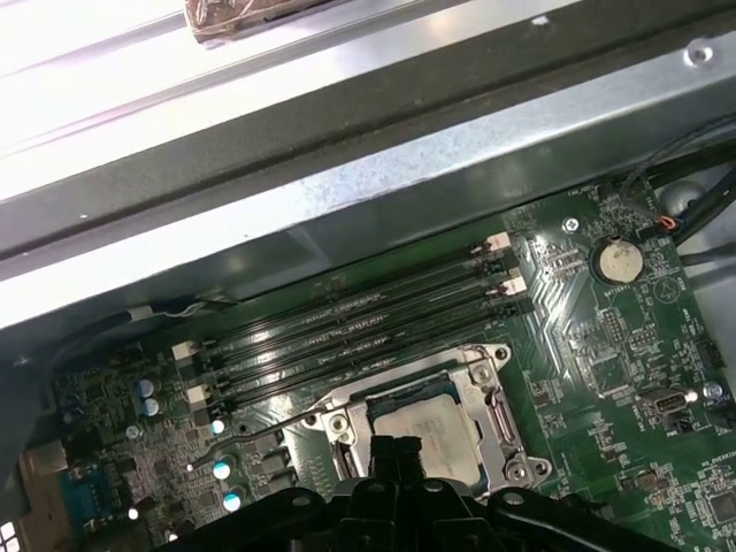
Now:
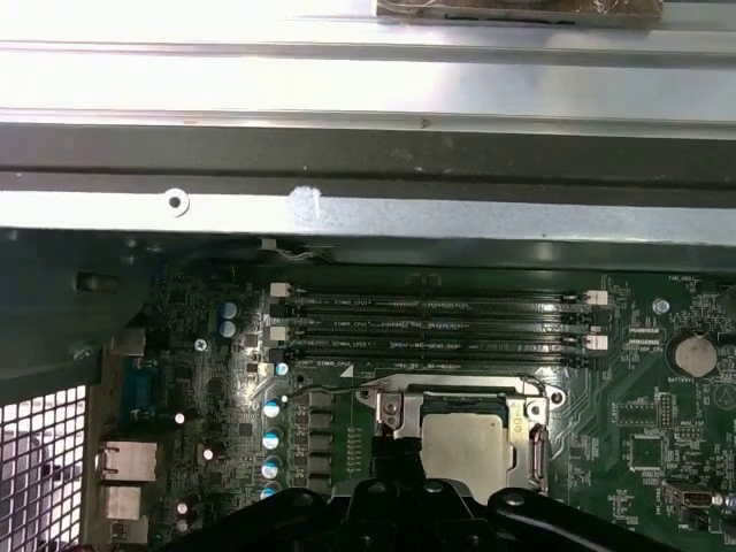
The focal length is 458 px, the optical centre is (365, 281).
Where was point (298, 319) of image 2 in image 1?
[215, 371]
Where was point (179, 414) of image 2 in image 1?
[131, 510]
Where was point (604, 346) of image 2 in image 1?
[522, 287]
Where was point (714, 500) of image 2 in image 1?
[688, 398]
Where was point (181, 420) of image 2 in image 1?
[134, 515]
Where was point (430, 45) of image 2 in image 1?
[262, 53]
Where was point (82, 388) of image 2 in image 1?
[8, 526]
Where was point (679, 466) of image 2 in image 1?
[646, 375]
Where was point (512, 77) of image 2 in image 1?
[353, 55]
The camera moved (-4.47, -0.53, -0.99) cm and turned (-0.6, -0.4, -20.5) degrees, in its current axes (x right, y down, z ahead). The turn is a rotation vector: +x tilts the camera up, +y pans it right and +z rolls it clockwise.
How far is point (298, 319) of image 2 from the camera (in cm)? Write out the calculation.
In image 1: (215, 371)
Lens distortion: small
Without the rotation = (215, 371) rotated by (0.6, 0.4, 20.5) degrees = (198, 309)
Shift in x = 198 - 298 = -100 px
Pixels from centre = 198 - 365 = -167 px
Depth = (focal length * move right - pixels from centre * move ahead) / shift = (458 * (-4.47) - (-167) * (-0.99)) / (-100) = (-2047.26 - 165.33) / (-100) = -2212.59 / (-100) = 22.1 cm
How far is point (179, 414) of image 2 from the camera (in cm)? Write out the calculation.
In image 1: (131, 510)
Lens distortion: small
Without the rotation = (131, 510) rotated by (0.6, 0.4, 20.5) degrees = (72, 408)
Shift in x = 72 - 179 = -107 px
Pixels from centre = 72 - 365 = -293 px
Depth = (focal length * move right - pixels from centre * move ahead) / shift = (458 * (-4.47) - (-293) * (-0.99)) / (-107) = (-2047.26 - 290.07) / (-107) = -2337.33 / (-107) = 21.8 cm
